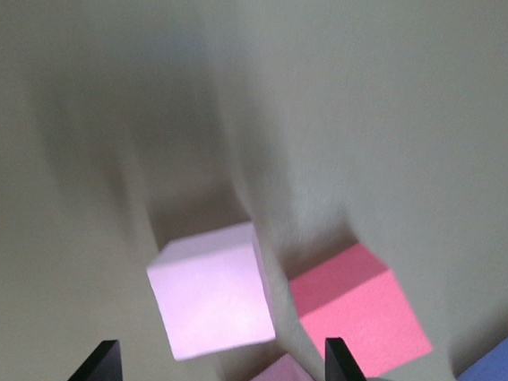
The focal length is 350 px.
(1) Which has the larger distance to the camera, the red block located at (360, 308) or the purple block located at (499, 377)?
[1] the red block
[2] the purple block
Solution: 2
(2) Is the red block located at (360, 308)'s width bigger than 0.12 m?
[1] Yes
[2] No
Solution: 2
